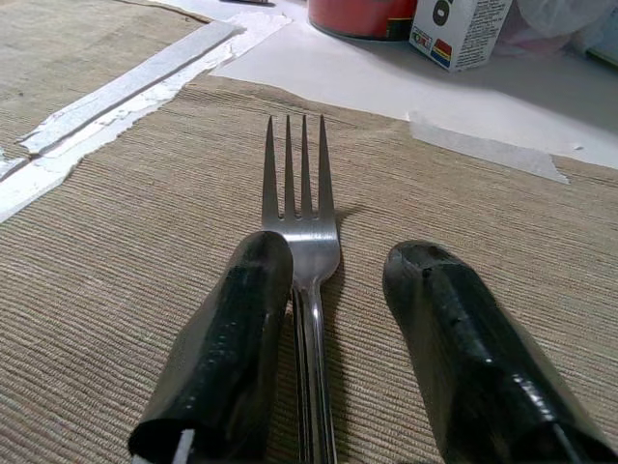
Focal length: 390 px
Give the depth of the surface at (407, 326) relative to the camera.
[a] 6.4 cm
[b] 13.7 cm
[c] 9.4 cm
c
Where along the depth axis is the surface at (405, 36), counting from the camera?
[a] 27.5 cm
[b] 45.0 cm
a
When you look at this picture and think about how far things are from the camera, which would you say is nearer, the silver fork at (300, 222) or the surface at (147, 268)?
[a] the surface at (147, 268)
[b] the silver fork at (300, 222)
a
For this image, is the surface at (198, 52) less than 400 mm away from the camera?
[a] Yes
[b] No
a
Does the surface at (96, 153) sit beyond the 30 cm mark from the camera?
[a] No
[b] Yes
a
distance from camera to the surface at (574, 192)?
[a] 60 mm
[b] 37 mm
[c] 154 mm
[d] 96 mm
c
